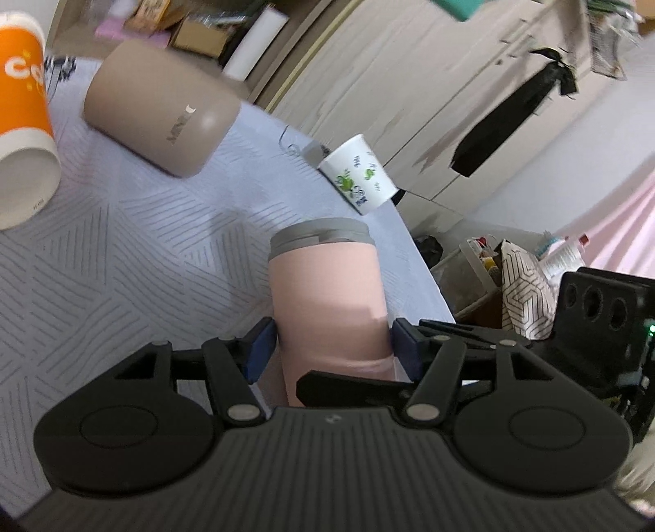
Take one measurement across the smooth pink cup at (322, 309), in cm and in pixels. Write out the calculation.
True size ≈ 5.4 cm
Endpoints: (274, 318), (385, 299)
Size in the image = sqrt((385 - 274)^2 + (318 - 299)^2) = 113 px
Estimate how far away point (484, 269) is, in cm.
95.2
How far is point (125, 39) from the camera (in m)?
0.385
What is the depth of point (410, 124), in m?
0.719
